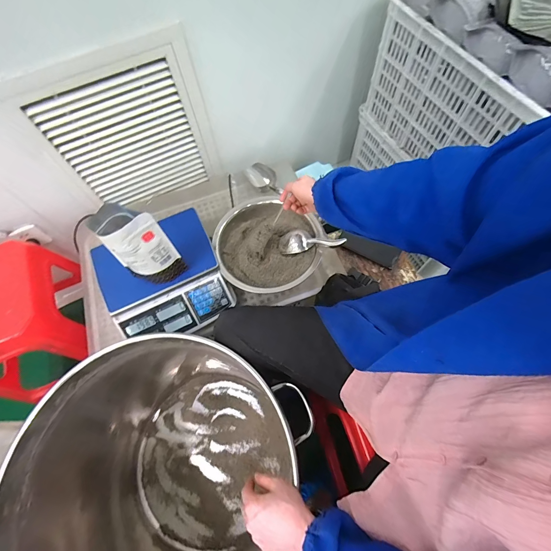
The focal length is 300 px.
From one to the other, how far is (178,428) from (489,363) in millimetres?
1002

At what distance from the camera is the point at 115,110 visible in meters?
0.788

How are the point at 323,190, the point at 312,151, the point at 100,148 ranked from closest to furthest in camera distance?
1. the point at 323,190
2. the point at 100,148
3. the point at 312,151

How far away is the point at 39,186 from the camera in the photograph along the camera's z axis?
838 mm

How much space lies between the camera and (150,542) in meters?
0.861

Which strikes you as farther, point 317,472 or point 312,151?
point 312,151

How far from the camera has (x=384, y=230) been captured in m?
0.508

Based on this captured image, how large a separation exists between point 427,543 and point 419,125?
0.967 meters

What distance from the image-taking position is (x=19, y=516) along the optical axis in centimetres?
55.8

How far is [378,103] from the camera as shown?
0.997 metres

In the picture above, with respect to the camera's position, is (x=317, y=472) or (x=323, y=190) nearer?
(x=323, y=190)

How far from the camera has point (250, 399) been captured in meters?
1.026

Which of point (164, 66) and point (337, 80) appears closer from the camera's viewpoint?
point (164, 66)

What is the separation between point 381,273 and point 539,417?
0.606 m

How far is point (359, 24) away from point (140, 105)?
679mm

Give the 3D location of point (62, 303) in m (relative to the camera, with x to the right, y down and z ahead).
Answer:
(-0.875, 0.117, 1.242)

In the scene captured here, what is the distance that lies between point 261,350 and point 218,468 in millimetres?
608

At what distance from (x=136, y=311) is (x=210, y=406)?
0.505 meters

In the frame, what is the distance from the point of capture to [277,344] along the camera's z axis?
0.582m

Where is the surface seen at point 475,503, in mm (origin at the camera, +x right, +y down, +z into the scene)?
(176, 200, 266)

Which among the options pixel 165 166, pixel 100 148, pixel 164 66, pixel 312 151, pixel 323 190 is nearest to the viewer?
pixel 323 190

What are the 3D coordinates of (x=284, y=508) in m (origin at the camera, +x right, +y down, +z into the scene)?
(0.014, 0.346, 0.448)

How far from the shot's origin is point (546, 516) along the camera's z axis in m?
0.206
